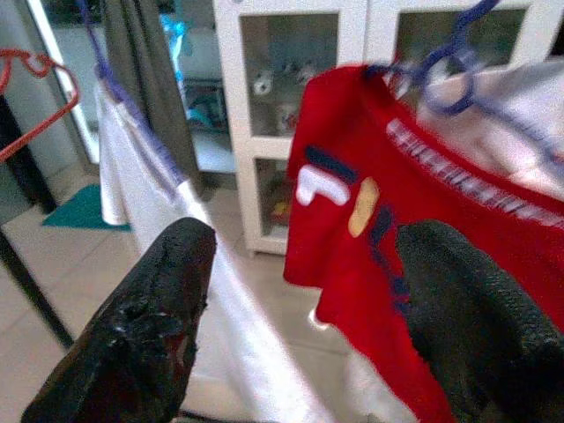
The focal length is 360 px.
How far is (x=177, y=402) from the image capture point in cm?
6.9

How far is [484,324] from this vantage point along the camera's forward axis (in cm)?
6.6

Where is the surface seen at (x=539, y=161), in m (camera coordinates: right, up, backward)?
(0.199, 0.036, -0.270)

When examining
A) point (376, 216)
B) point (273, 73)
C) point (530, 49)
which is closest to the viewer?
point (376, 216)

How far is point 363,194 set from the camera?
1.293ft

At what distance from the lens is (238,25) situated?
0.878 metres

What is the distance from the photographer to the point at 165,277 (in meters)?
0.071

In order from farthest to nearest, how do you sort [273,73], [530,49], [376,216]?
[273,73]
[530,49]
[376,216]

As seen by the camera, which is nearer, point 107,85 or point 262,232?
point 107,85

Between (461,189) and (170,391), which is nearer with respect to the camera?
(170,391)

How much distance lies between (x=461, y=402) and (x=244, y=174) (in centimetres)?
108.5

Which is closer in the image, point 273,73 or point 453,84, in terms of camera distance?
point 453,84

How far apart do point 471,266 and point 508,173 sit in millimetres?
265

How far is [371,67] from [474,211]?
14.8cm

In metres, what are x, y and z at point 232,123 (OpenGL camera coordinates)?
(-0.143, 0.247, -1.040)

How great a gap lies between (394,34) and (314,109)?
21.29 inches

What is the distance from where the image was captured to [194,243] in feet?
0.281

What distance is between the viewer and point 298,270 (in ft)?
1.710

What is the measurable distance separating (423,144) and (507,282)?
0.246 metres

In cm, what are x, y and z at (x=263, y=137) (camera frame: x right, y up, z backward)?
(-5.0, 20.9, -104.7)

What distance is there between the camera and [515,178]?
0.279m

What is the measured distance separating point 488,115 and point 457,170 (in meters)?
0.056

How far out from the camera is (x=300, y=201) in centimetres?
47.4
